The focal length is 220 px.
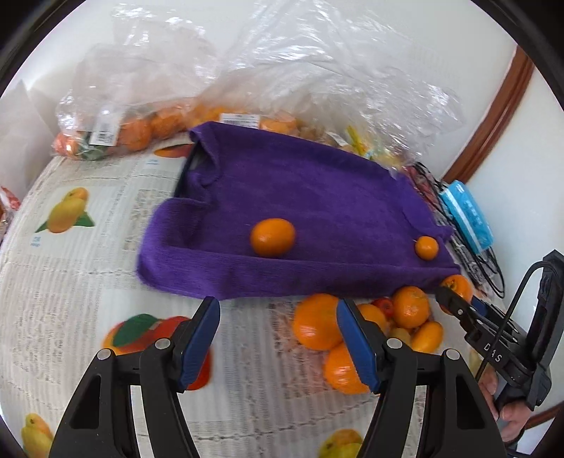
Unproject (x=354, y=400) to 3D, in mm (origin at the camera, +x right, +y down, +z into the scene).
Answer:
(60, 122, 130)

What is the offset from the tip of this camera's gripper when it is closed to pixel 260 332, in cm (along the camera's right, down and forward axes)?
(-1.3, 2.8, 1.8)

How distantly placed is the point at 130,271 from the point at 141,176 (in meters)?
0.119

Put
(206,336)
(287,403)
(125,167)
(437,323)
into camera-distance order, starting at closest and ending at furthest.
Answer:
(206,336) → (287,403) → (437,323) → (125,167)

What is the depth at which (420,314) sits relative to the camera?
16.4 cm

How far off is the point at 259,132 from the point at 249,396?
28.8cm

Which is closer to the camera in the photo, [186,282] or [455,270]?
[186,282]

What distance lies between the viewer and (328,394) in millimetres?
131

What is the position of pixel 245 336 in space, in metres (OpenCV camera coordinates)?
(-0.023, 0.065, 0.143)

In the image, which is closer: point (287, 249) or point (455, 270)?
point (287, 249)

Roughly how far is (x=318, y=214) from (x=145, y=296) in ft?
0.621

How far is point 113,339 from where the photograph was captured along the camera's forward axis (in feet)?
0.356

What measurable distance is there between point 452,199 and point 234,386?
0.490 m

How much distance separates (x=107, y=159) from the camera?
0.658 ft

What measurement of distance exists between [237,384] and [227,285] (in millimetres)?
69

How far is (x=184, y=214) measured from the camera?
0.159 metres

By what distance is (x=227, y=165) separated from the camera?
0.244 meters

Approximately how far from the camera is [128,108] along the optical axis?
0.527 ft

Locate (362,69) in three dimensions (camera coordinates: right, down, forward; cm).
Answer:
(6.2, -12.9, 11.2)

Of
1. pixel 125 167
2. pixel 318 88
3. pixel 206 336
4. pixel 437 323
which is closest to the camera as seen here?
pixel 206 336

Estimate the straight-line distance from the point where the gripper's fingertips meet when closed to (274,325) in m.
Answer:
0.035

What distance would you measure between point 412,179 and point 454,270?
0.191 m

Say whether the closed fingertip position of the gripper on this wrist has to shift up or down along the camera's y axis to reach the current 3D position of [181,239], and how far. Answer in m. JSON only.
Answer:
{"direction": "up", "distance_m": 0.039}

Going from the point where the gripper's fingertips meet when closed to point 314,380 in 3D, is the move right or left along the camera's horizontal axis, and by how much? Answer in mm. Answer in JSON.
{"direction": "right", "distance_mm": 27}

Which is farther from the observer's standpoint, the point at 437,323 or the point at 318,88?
the point at 318,88

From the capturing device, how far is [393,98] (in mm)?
188

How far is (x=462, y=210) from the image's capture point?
0.322 metres
